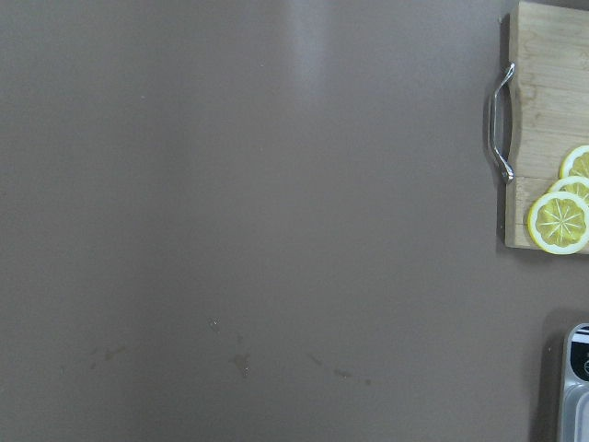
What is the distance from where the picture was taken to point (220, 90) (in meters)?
0.399

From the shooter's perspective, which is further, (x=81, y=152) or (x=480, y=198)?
(x=480, y=198)

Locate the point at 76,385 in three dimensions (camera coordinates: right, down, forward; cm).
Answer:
(-18.5, 13.7, 36.2)

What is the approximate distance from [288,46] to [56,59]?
0.213 m

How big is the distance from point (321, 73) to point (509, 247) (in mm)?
244

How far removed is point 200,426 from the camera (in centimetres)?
36.7

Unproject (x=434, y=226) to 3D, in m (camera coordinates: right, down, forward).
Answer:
(0.132, 0.002, 0.403)

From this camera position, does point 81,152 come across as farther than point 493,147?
No

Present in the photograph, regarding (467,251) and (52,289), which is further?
(467,251)

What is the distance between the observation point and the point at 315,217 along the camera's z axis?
1.293ft

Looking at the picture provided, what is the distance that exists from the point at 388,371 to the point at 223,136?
0.857 feet

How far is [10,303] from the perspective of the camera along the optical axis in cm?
36.4

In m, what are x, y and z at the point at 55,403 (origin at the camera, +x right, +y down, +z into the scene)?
(-0.202, 0.152, 0.359)

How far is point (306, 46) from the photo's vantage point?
410 millimetres

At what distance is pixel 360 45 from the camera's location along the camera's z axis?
415 millimetres

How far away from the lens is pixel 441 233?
403 mm

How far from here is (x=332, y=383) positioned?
380mm

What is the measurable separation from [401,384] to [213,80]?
12.89 inches

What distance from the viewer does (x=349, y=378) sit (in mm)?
382

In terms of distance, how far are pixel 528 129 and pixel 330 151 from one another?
7.39 inches
